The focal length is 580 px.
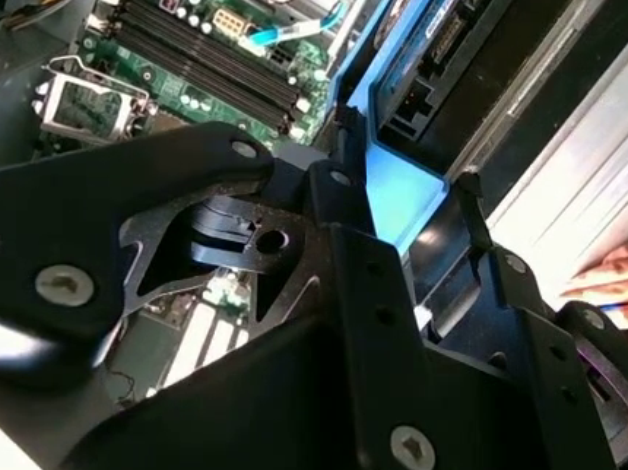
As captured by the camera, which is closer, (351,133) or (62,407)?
(62,407)

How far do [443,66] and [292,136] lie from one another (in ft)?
0.924

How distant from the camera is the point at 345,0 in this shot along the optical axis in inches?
12.33

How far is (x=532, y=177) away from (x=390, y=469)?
1.388 feet

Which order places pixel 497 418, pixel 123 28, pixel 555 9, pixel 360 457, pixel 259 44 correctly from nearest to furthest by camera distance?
pixel 360 457
pixel 497 418
pixel 555 9
pixel 259 44
pixel 123 28

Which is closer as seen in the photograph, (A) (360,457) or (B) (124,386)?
(A) (360,457)

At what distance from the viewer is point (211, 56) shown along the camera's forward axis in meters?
0.398

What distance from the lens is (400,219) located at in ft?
0.513

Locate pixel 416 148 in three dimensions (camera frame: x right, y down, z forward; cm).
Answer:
(2.8, -2.3, 15.3)

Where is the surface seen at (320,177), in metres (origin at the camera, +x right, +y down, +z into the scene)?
(0.001, -0.011, 0.113)

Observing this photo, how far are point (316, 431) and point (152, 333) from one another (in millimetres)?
415

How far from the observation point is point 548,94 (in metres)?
0.237

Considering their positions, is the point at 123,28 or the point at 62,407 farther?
the point at 123,28

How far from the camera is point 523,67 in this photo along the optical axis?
0.459 feet

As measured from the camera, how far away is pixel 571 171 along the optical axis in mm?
437

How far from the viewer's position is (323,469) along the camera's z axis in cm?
6.5

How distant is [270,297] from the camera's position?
0.112 meters

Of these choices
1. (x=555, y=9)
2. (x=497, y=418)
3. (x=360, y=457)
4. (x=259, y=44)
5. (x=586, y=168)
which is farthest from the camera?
(x=586, y=168)

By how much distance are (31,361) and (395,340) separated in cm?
4.3

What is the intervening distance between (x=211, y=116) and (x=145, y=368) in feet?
0.622

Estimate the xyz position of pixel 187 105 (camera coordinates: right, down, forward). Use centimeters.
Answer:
(-9.1, -9.4, 42.4)

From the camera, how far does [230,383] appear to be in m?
0.070
